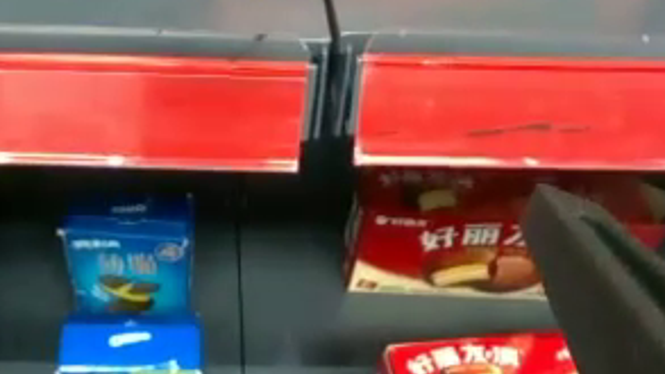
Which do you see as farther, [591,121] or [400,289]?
[400,289]

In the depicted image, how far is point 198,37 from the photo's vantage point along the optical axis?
0.269 m

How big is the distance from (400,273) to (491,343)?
0.492ft

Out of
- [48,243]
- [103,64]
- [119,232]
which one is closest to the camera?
[103,64]

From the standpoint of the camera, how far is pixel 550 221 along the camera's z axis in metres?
0.125

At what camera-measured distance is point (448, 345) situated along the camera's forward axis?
55.9 cm

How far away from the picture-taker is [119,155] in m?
0.276

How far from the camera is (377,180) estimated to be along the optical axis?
646 mm

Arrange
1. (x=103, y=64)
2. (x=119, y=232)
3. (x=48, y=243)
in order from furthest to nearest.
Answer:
(x=48, y=243), (x=119, y=232), (x=103, y=64)

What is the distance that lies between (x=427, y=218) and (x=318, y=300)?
0.426ft

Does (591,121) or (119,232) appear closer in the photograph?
(591,121)

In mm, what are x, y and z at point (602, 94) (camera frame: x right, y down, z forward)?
(97, -34, 300)

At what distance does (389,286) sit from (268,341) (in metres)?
0.127

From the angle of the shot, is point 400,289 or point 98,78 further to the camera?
point 400,289

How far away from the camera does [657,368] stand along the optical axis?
97 mm

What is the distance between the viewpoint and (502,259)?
0.696 m

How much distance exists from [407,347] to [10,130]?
36.5 cm

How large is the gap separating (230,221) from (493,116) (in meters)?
0.474

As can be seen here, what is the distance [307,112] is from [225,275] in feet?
1.444

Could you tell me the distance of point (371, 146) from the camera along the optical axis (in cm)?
29.0

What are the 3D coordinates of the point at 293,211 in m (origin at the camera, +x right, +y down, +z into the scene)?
(-0.042, 0.026, 0.758)

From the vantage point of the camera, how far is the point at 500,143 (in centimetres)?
30.1

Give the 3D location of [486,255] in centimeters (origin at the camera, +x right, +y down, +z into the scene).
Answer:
(13.2, 6.1, 69.0)
